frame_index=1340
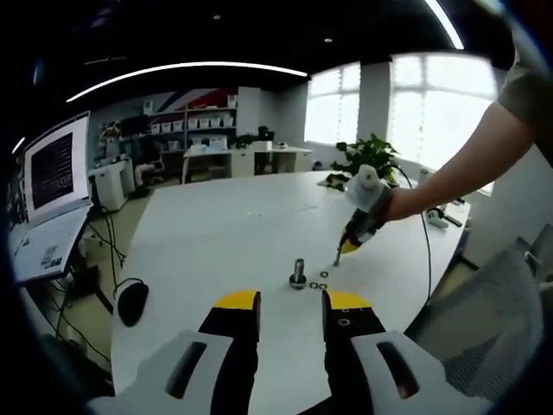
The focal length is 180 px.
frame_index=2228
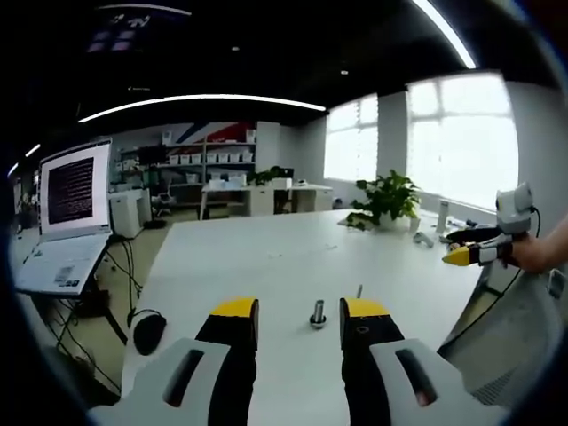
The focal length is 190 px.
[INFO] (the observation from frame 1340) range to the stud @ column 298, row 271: 0.4 meters
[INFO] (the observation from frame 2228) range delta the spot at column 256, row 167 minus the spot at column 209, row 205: 0.9 meters
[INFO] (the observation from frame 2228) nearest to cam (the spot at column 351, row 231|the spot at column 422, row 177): The spot at column 351, row 231
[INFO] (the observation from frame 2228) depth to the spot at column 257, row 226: 1.0 meters
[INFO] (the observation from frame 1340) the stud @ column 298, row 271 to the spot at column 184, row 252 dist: 0.3 meters
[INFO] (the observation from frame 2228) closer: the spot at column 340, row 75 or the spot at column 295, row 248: The spot at column 295, row 248
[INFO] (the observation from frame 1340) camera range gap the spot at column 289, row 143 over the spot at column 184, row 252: 4.6 meters
